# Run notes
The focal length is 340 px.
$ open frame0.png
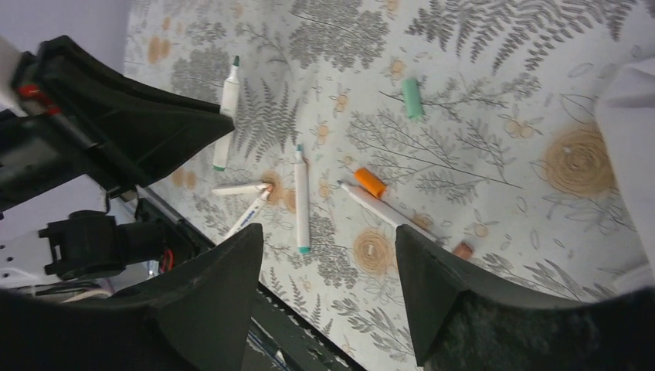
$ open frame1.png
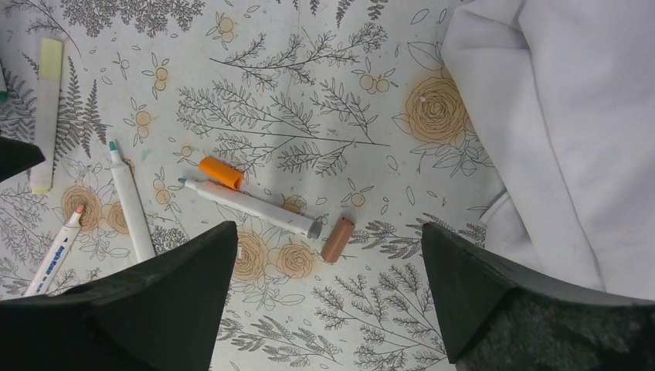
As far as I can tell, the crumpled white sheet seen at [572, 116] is 175 mm from the camera.
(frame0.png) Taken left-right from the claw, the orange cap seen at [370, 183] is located 35 mm right.
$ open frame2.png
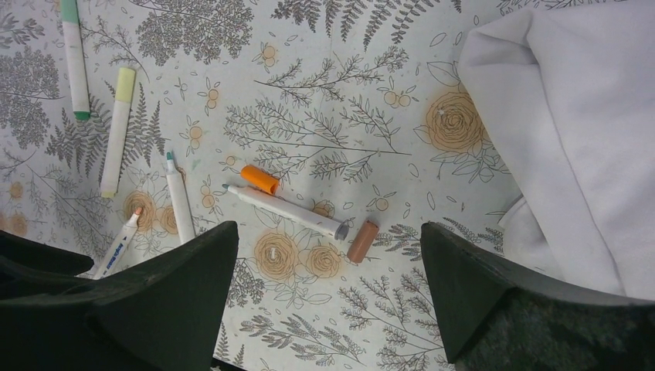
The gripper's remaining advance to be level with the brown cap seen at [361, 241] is 44 mm.
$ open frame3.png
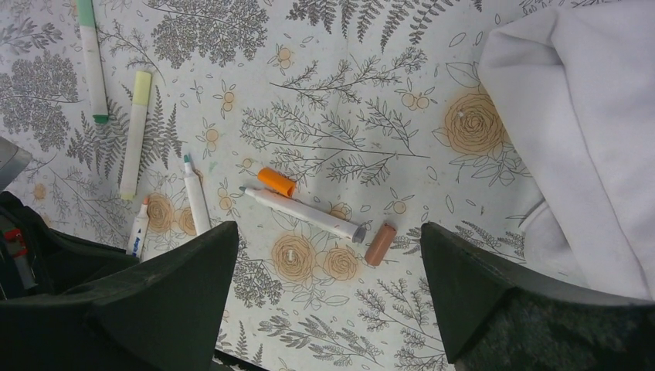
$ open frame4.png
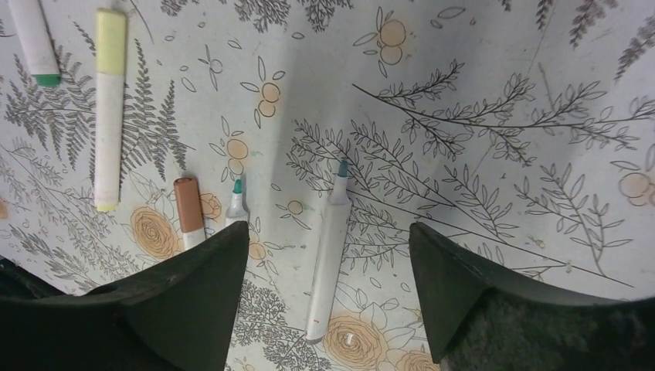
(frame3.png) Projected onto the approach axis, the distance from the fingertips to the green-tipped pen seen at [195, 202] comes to 95 mm.
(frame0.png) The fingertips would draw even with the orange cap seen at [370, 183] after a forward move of 110 mm.
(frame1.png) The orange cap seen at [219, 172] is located 120 mm from the end effector's fingertips.
